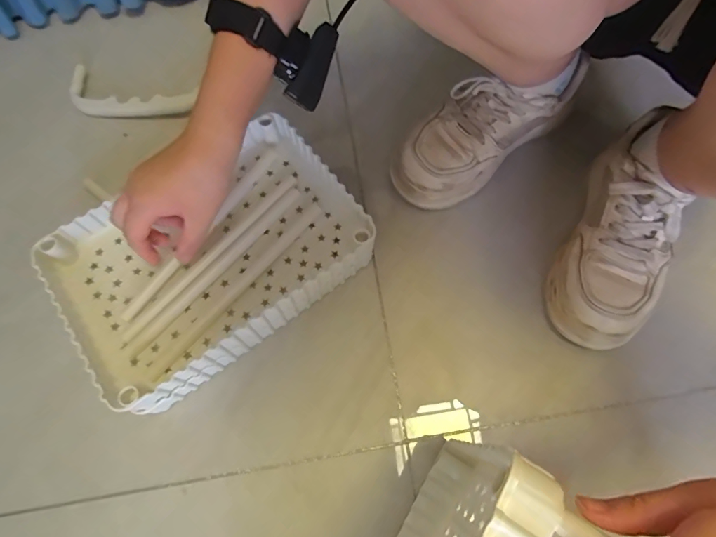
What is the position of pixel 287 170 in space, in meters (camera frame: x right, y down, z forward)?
(-0.079, -0.111, 0.469)

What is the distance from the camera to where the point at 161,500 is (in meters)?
0.382

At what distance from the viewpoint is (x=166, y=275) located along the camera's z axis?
418 mm

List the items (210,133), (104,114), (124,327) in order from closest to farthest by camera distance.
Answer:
(210,133) → (124,327) → (104,114)

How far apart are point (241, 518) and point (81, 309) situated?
0.830ft

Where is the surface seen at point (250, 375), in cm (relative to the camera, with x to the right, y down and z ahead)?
(-10.8, 10.9, 41.7)

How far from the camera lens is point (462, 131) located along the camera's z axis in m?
0.446

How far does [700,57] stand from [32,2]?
2.692 ft

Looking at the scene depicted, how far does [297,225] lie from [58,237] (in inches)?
9.08

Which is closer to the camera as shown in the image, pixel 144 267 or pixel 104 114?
pixel 144 267

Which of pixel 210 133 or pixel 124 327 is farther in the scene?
pixel 124 327

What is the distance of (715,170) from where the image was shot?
260 millimetres

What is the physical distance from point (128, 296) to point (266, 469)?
217 millimetres

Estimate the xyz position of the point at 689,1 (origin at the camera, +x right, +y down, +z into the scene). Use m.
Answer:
(0.247, -0.198, 0.295)

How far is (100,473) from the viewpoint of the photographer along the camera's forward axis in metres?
0.391

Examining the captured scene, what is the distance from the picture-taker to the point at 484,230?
1.553ft

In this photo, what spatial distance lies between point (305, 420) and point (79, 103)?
49.4cm

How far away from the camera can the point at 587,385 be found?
0.407 meters

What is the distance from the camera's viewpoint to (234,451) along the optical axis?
0.393 metres

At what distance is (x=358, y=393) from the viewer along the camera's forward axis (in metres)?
0.410

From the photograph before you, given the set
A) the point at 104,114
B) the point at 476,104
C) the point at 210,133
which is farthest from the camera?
the point at 104,114

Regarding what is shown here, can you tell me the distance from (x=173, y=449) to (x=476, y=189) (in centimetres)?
42.5
